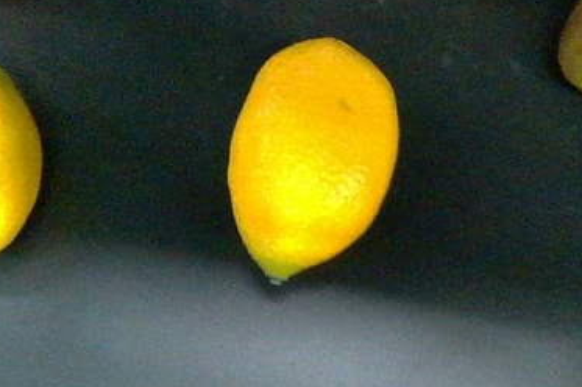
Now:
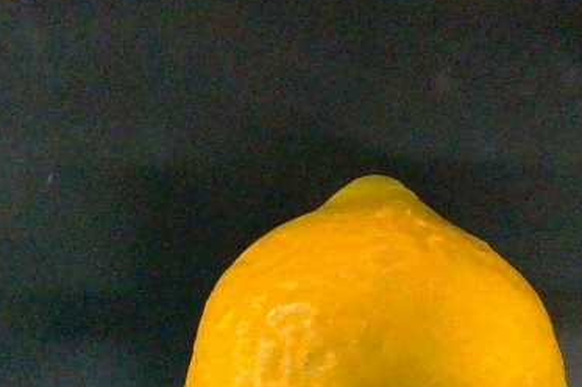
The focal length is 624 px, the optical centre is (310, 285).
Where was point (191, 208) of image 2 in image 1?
hidden
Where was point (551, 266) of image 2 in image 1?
[494, 163]
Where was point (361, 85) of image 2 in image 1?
[401, 54]
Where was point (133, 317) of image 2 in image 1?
hidden
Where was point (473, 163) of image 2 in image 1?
[457, 103]
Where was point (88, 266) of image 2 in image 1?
hidden
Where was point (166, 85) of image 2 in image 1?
hidden
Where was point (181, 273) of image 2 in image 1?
hidden
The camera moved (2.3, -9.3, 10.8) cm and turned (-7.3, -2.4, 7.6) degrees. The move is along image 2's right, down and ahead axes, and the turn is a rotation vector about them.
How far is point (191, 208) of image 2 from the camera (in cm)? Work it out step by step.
In image 1: hidden, so can't triangulate
Depth ≈ 14.8 cm
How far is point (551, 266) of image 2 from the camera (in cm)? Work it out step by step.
In image 1: (494, 163)
Lens distortion: small
Corrected for the turn = (494, 163) rotated by (7.3, 2.4, -7.6) degrees = (506, 49)
Parallax in y = 49 - 266 = -217 px
Pixels from centre = 49 - 285 = -236 px
Depth = (focal length × move down - pixels from centre × move ahead) / parallax = (624 × (-9.3) - (-236) × 10.8) / (-217) = (-5803.2 - (-2548.8)) / (-217) = -3254.4 / (-217) = 15.0 cm
